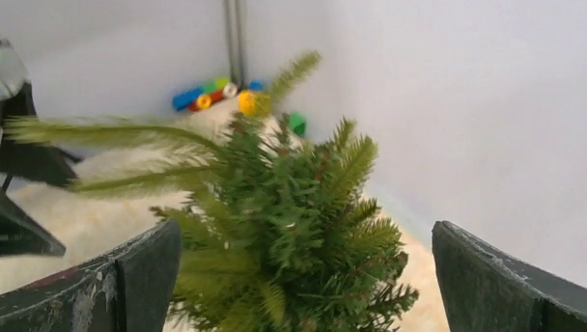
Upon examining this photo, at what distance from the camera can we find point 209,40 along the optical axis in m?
0.847

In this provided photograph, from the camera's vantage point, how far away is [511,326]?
0.288 ft

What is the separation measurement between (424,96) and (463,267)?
494mm

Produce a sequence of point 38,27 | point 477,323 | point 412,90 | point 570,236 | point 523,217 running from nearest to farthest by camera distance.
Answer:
point 477,323 → point 570,236 → point 523,217 → point 412,90 → point 38,27

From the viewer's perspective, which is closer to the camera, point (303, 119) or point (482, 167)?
point (482, 167)

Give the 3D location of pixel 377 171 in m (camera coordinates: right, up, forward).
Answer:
(0.147, -0.009, 0.726)

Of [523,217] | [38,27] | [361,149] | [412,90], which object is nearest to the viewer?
[361,149]

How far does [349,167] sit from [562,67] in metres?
0.310

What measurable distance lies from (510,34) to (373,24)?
0.200 metres

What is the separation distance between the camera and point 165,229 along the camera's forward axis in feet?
0.446

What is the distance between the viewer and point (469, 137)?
1.782ft

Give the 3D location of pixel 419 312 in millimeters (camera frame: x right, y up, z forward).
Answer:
(179, -207, 578)

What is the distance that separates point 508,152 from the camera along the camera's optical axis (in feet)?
1.663

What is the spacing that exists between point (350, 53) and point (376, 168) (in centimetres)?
20.2

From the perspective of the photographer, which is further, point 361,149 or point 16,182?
point 16,182

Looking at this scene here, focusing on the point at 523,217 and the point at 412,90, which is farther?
the point at 412,90

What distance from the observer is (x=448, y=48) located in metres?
0.511

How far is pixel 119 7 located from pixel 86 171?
0.924ft

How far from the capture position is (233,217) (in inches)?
8.42

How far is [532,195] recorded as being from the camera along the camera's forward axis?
0.504 m

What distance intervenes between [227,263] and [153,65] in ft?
2.204

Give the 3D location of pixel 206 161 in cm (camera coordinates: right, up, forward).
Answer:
(-4.6, 0.2, 22.2)

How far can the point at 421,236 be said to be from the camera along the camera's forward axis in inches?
26.30
